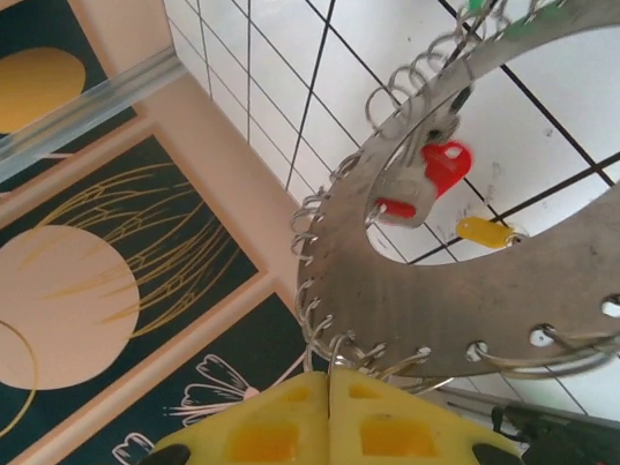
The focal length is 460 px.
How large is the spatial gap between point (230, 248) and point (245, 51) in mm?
347

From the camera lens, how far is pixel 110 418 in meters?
0.689

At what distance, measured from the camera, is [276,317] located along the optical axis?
2.460 feet

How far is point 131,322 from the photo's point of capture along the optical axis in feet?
2.382

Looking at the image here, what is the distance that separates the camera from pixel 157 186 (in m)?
0.781

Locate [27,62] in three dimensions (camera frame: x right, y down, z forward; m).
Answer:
(-0.398, -0.239, 0.639)

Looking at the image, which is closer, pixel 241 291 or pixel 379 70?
pixel 379 70

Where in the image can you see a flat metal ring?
(503, 290)

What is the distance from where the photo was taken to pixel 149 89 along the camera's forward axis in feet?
2.660

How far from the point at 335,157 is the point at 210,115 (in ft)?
1.288

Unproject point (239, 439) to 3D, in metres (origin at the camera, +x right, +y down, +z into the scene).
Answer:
(-0.011, 0.032, 0.071)

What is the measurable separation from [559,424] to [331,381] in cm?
46.7

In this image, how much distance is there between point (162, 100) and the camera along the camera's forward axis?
815 millimetres

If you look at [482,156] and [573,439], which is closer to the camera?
[482,156]

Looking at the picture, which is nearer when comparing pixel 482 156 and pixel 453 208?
pixel 482 156

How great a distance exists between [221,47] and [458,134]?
1.255 feet

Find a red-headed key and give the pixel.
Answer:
(443, 165)

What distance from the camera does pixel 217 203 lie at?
78.2cm

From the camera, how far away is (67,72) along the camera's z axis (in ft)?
2.307
